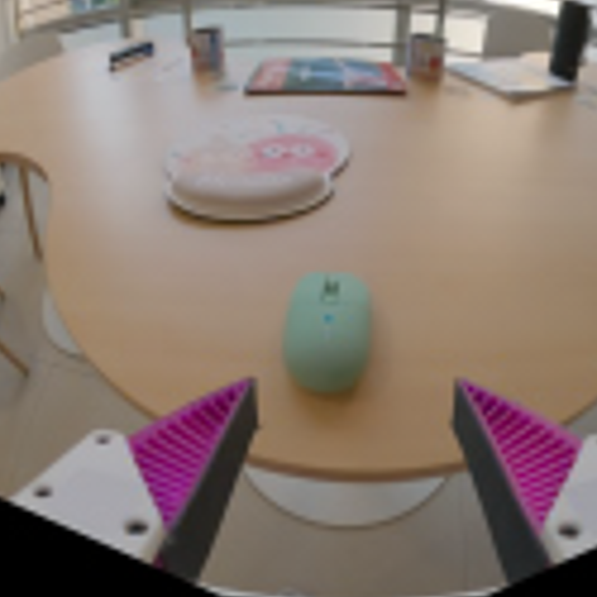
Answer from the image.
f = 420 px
From where the picture was taken, the spot at 546,126 is about 551 millimeters away.
Checking the spot at 159,355 against the spot at 288,183, the farther from the camera turns out to be the spot at 288,183.
In camera coordinates, the spot at 546,2 has a depth of 1520 millimeters.
